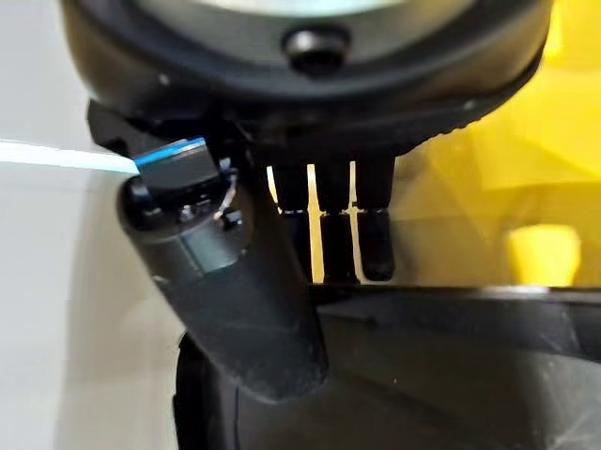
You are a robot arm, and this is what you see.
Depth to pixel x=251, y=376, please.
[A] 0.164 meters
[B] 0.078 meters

B

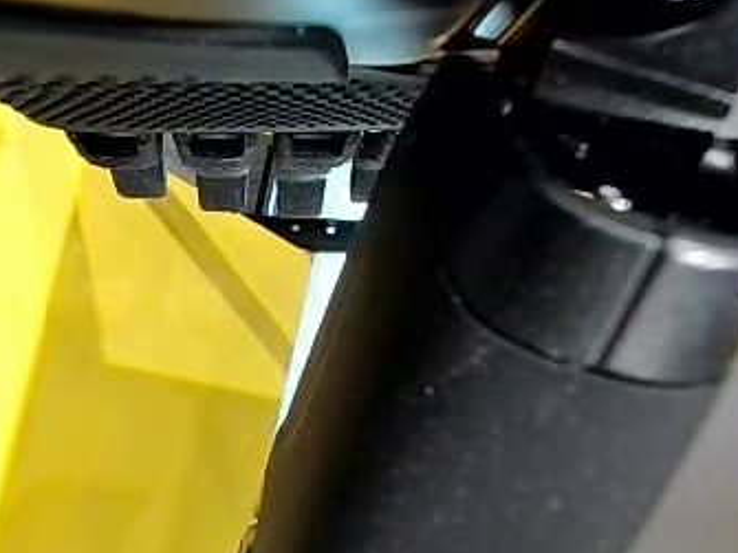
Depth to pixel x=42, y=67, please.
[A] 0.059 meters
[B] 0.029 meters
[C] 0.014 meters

A

